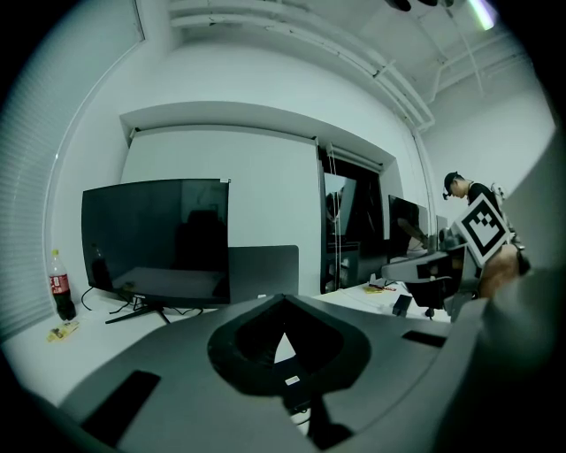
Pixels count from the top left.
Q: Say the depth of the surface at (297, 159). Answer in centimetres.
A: roughly 81 centimetres
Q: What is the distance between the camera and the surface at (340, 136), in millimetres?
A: roughly 837 millimetres
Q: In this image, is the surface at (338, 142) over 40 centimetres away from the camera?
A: yep
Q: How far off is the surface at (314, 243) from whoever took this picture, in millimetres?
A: roughly 811 millimetres
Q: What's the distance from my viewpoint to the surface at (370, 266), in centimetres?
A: roughly 66 centimetres
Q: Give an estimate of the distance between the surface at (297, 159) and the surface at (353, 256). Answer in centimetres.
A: roughly 89 centimetres
